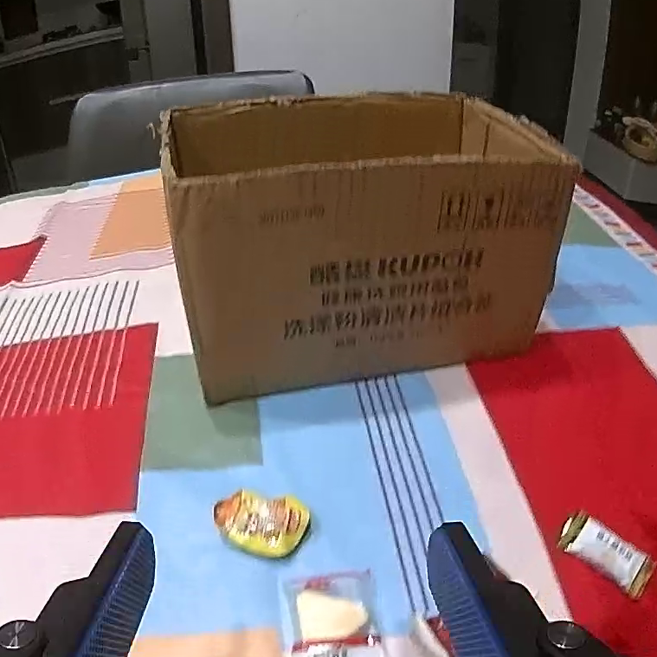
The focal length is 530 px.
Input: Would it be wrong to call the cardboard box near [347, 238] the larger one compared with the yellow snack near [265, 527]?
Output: No
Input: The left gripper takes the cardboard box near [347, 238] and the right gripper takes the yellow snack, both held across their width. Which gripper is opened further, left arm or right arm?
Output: Left arm
